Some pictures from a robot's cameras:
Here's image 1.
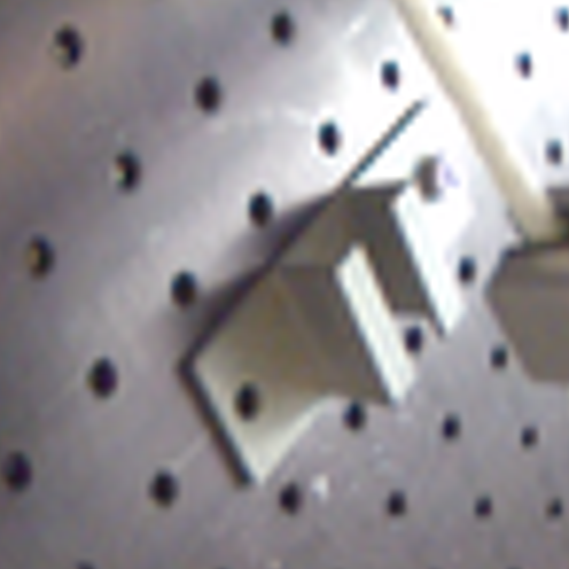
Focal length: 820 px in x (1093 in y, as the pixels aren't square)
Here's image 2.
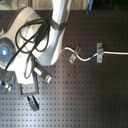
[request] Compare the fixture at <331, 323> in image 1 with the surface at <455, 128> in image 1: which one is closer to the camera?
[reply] fixture at <331, 323> in image 1
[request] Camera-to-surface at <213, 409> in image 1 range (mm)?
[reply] 187
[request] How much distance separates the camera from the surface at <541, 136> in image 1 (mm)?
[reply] 245
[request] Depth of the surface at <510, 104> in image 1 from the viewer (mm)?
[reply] 237
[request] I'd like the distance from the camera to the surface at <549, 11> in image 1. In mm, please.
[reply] 246
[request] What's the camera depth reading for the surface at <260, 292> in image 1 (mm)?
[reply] 192
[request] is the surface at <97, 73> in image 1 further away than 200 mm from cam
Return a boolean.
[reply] false
